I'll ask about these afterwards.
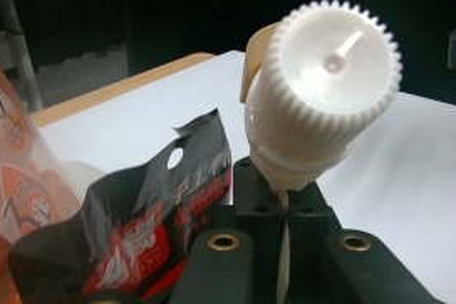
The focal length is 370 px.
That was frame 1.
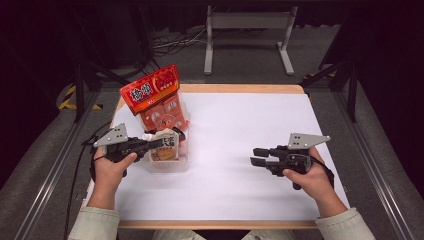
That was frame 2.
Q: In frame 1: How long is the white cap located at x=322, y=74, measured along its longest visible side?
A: 41 mm
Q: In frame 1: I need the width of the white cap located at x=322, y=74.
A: 25 mm
